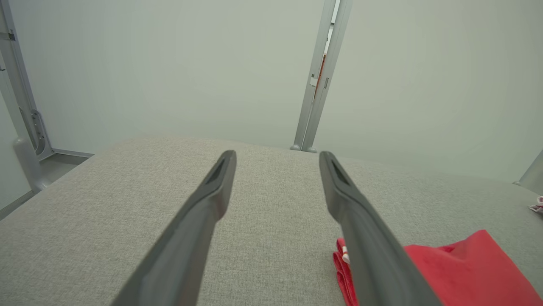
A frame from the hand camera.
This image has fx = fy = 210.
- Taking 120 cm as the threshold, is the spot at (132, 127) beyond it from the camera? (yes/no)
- No
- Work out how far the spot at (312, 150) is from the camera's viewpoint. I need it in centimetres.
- 81.3 cm
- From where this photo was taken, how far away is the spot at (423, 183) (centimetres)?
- 43.0 cm
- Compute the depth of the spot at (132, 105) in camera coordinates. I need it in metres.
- 0.744 m
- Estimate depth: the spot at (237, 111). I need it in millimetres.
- 750 mm
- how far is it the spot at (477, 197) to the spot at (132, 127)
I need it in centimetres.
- 104.2 cm
